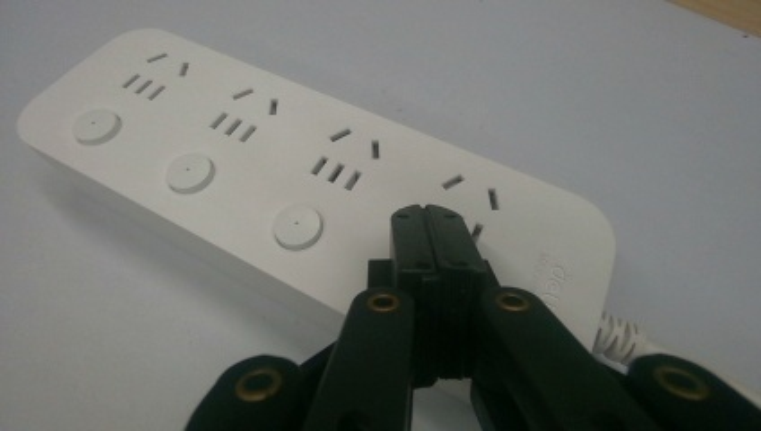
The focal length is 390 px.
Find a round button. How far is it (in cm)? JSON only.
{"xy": [191, 167], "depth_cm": 12.5}
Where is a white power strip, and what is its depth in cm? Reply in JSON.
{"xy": [257, 167], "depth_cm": 12.7}
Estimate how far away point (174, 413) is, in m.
0.120
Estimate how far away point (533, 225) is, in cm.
11.7
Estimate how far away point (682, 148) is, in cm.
17.2
